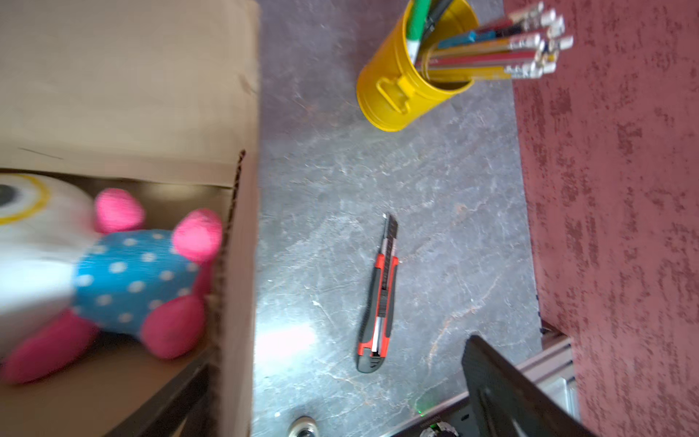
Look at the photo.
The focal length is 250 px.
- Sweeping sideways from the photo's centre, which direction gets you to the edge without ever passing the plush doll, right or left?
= right
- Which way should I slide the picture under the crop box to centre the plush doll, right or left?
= right
